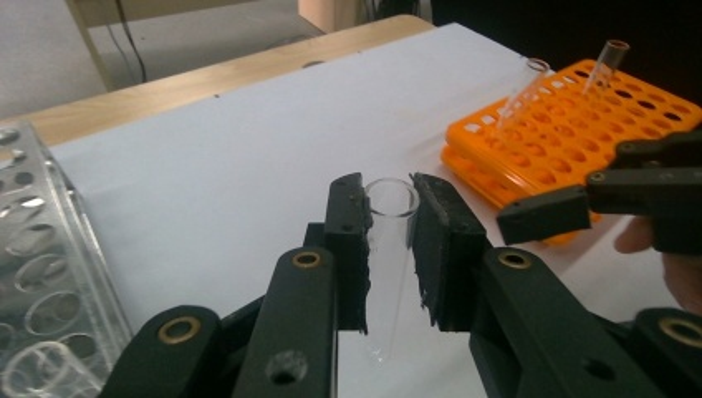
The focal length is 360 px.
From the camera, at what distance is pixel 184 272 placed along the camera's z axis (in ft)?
0.81

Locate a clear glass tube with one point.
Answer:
(386, 256)

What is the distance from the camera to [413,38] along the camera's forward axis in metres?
0.52

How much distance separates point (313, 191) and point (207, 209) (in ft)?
0.28

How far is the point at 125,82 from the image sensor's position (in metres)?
1.41

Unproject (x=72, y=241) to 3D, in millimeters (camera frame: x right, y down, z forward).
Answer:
(-137, 21, 175)

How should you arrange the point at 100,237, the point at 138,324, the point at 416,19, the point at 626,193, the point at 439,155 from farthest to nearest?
the point at 416,19 > the point at 439,155 > the point at 100,237 > the point at 138,324 > the point at 626,193

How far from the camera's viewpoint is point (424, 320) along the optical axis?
0.773ft

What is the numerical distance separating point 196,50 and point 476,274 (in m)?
2.07

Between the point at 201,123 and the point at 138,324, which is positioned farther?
the point at 201,123

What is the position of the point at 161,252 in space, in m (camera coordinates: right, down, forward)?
(-0.135, 0.038, 0.256)

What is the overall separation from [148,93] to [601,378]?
483 mm

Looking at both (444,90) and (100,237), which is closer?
(100,237)

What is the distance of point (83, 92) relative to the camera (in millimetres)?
1530

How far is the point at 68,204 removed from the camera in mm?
201

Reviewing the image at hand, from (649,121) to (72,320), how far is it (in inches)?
17.29

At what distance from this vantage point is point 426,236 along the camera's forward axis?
92 mm

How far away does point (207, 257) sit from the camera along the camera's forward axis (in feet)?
0.84
